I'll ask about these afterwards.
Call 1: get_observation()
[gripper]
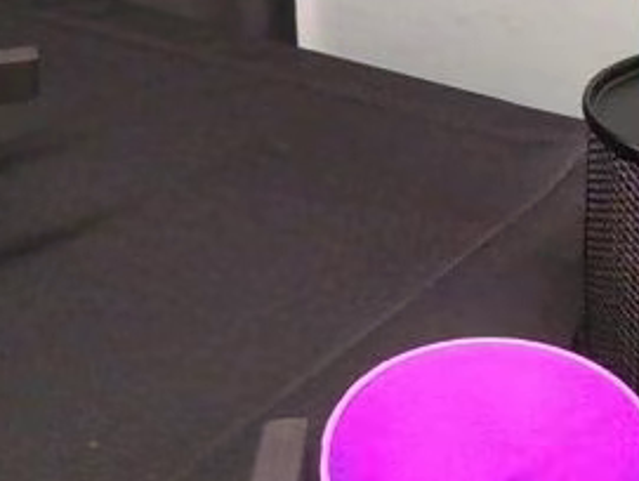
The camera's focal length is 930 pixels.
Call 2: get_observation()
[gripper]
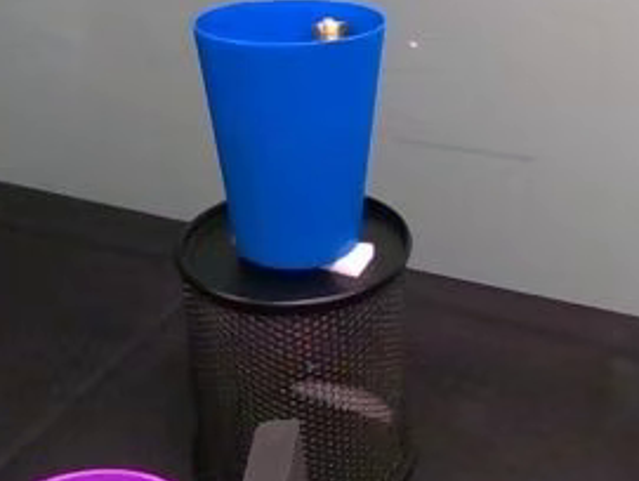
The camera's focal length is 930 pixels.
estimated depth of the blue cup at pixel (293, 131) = 29 centimeters
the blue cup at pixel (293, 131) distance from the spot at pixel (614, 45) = 50 centimeters
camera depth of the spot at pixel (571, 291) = 82 centimeters
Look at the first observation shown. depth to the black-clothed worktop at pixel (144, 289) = 38 centimeters
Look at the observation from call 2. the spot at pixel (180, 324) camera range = 48 centimeters
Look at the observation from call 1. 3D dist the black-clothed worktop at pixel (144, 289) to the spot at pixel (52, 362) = 5 centimeters
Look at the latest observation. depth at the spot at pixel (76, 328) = 47 centimeters
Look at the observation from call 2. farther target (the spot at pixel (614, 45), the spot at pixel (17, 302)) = The spot at pixel (614, 45)
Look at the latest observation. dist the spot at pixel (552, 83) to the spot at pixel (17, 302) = 45 centimeters
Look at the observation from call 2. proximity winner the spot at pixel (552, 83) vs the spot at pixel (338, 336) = The spot at pixel (338, 336)
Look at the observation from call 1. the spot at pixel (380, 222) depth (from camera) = 41 centimeters
